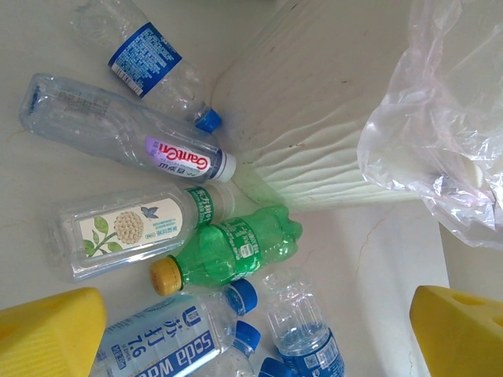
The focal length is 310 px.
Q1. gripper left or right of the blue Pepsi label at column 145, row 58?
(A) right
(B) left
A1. A

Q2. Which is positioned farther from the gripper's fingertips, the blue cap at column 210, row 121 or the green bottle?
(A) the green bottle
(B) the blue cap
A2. B

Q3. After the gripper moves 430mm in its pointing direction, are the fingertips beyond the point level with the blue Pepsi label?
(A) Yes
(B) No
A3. A

